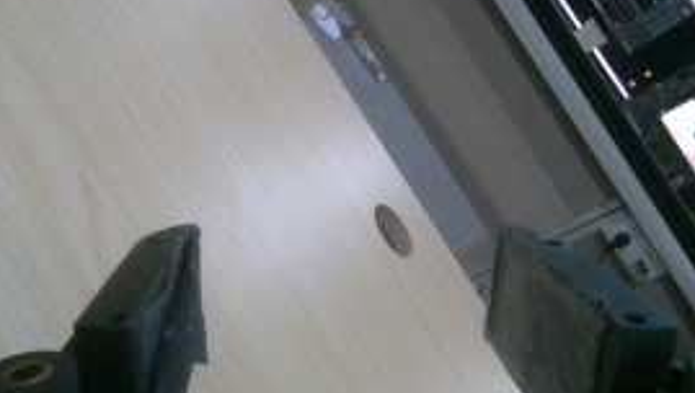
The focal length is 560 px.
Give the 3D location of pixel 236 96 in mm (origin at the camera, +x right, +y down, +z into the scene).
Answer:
(-78, -69, 389)

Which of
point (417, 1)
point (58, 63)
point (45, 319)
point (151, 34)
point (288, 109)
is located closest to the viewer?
point (45, 319)

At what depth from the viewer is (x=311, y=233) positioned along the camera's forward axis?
1.235ft

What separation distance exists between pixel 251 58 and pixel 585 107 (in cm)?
140.4

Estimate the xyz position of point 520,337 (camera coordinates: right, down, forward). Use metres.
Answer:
(0.028, 0.023, 0.095)

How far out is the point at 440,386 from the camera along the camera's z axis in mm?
412

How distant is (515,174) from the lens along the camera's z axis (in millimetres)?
1806

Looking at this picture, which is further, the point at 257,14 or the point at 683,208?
the point at 683,208

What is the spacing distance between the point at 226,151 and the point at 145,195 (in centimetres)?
8.2

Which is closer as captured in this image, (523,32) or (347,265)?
(347,265)

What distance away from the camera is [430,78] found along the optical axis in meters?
1.854

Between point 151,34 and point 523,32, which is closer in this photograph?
point 151,34

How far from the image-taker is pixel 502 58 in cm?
175.2

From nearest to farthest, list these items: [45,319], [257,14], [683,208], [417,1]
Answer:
1. [45,319]
2. [257,14]
3. [683,208]
4. [417,1]

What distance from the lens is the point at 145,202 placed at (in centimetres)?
27.2

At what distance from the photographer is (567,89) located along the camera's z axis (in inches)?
64.49

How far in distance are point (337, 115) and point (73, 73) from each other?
0.865ft

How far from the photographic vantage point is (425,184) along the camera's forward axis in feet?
7.385

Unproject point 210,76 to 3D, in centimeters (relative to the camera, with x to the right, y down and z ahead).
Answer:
(-9.3, -8.1, 37.6)

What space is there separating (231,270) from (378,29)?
1715mm

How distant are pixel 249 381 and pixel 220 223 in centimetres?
8.9

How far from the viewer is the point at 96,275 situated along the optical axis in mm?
228

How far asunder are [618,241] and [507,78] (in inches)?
22.83
